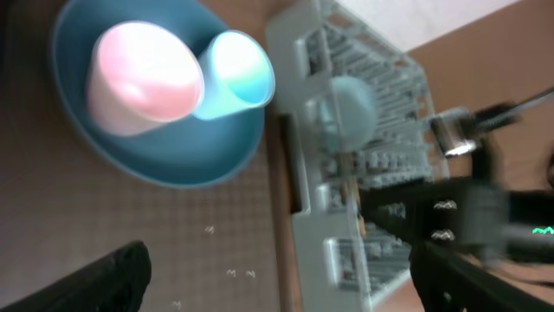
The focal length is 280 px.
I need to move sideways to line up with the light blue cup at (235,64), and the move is 4.6 centimetres to the left.
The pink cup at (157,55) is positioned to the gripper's left.
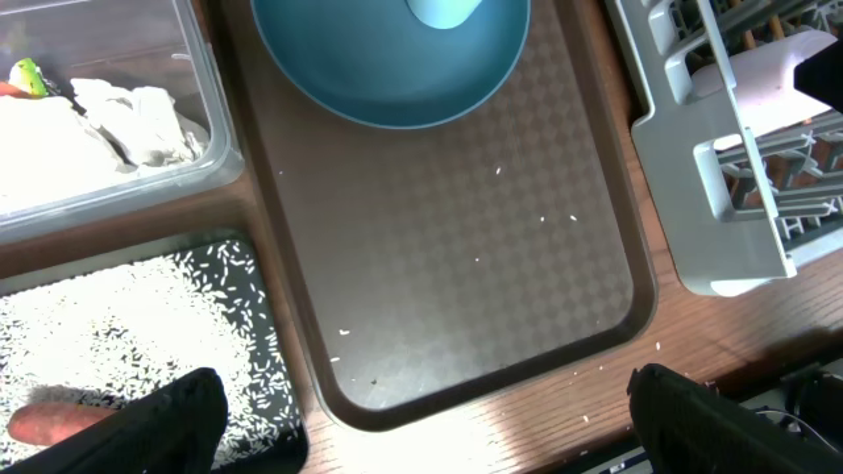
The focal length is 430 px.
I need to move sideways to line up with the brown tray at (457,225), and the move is 2.7 centimetres to the right.
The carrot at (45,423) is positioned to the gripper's left.
